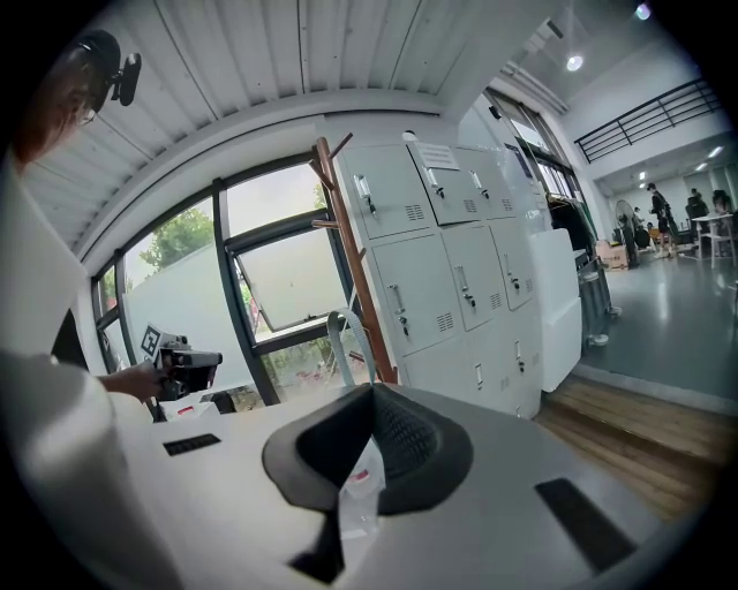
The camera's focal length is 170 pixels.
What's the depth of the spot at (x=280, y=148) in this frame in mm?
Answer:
About 1170 millimetres
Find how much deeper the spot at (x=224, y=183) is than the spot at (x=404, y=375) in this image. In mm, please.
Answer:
About 576 millimetres
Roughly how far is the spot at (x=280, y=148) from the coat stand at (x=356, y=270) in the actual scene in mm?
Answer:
About 1636 millimetres
